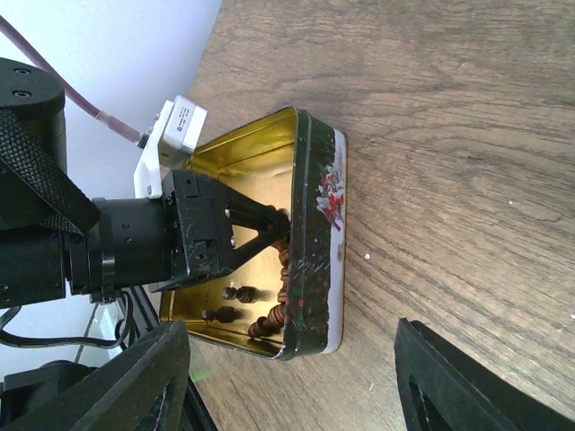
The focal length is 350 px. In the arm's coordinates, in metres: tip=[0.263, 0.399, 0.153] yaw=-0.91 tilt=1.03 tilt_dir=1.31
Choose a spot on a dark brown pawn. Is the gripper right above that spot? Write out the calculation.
Dark brown pawn: pixel (244, 294)
Going straight down, the gripper lands at: (472, 336)
Error right in the image ≈ -0.177 m
Error up in the image ≈ 0.033 m
Image right, in the arm's axes = (cos(yaw), sin(yaw)) = (cos(-0.91), sin(-0.91)) = (0.614, -0.790)
Image up, in the arm's axes = (-sin(yaw), cos(yaw)) = (0.790, 0.614)
Move = error right * image right + error up * image up = -0.177 * (0.614, -0.790) + 0.033 * (0.790, 0.614) = (-0.083, 0.160) m
Goal = tip + move = (0.263, 0.399) + (-0.083, 0.160) = (0.180, 0.559) m
Length of the move = sqrt((-0.083)^2 + 0.160^2) = 0.180 m
Lined up (within 0.02 m)? 0.180 >= 0.02, so no
